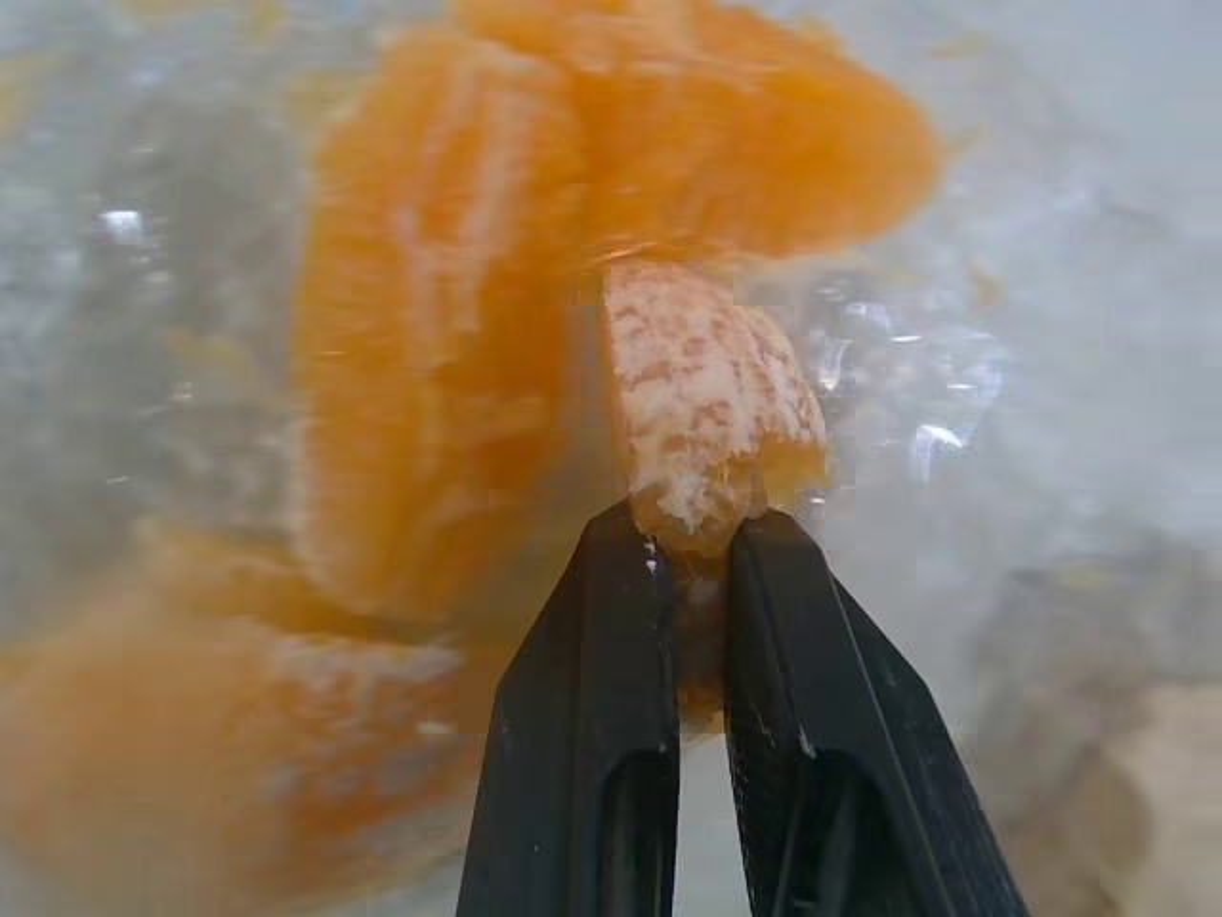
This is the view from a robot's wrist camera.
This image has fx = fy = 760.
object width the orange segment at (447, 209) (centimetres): 2.9
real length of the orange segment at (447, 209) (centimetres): 6.4
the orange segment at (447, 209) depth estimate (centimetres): 7.9
